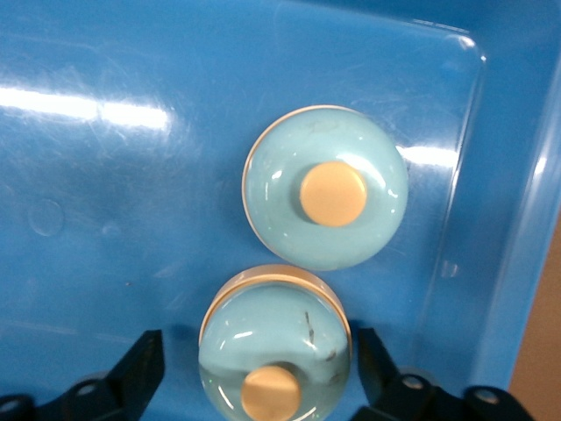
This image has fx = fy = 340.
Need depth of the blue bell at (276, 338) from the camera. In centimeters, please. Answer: ~11.6 centimeters
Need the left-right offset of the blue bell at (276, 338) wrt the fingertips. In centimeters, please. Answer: right by 0.8 centimeters
